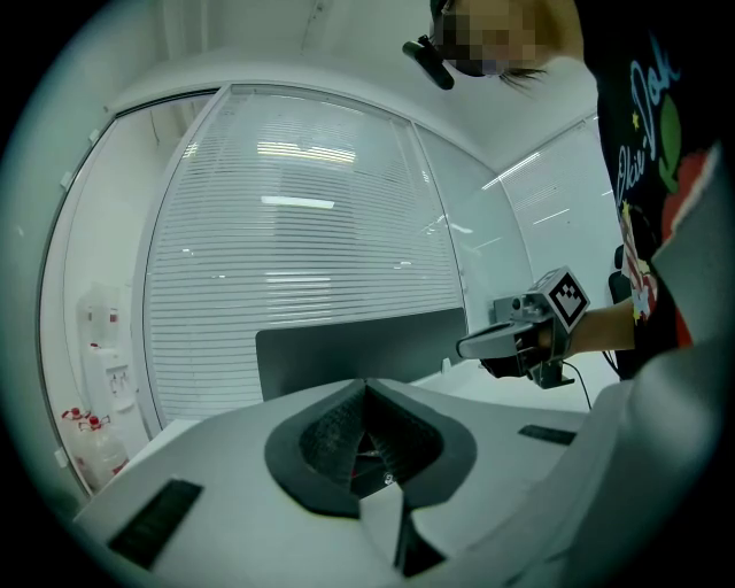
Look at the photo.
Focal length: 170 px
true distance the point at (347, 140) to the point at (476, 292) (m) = 0.990
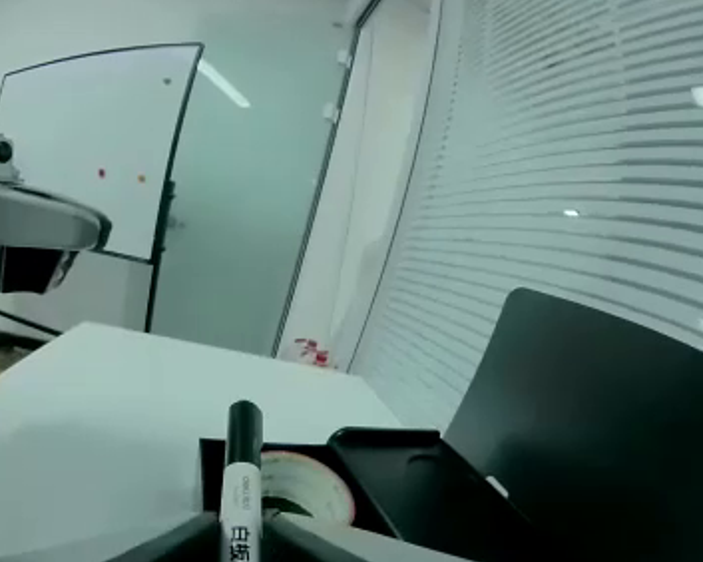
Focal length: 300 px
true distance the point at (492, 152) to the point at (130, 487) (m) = 0.724
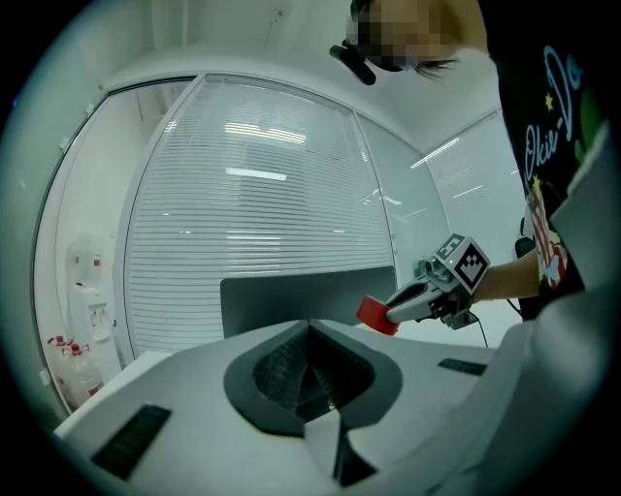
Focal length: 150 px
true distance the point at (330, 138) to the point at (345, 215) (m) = 0.510
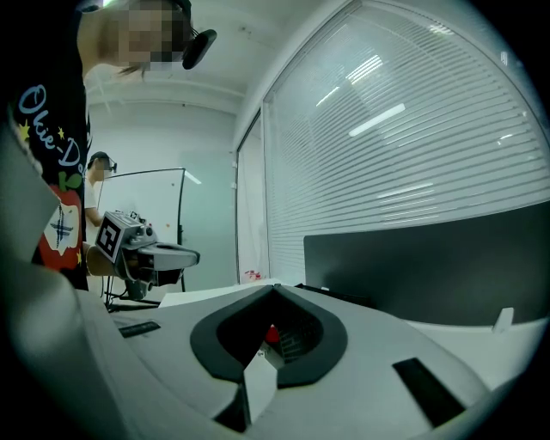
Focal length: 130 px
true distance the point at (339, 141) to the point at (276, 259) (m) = 0.751
